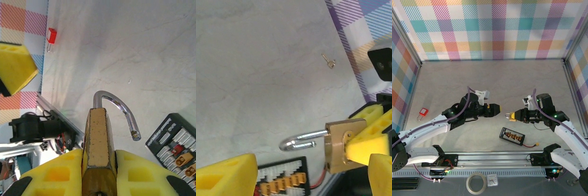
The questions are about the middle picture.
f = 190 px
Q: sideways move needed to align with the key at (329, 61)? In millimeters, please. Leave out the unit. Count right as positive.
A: +50
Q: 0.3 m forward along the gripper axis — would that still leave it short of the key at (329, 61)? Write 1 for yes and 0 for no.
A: 1
